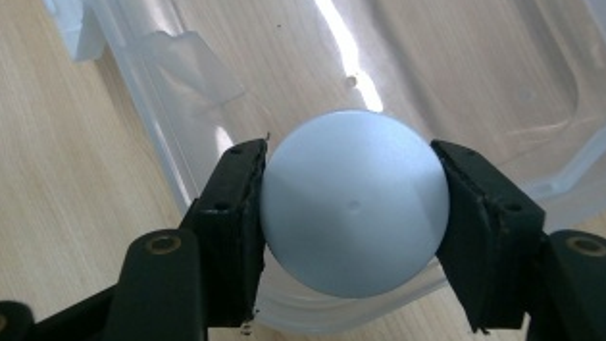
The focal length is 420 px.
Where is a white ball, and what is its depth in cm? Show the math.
Position in the image: (354, 203)
Endpoints: (262, 205), (447, 205)
Span in pixels = 447 - 262 = 185 px
Real span ≈ 3.7 cm
Depth = focal length * real span / span in pixels = 420 * 3.7 / 185 = 8.4 cm
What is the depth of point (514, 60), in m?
0.219
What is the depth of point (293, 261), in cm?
8.3
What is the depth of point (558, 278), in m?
0.061
